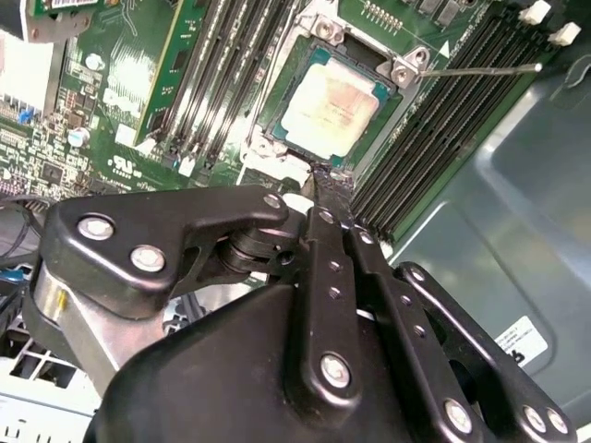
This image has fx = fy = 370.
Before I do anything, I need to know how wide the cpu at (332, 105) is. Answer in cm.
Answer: 4
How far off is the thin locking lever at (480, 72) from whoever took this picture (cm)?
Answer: 15
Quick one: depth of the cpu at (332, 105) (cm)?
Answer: 20
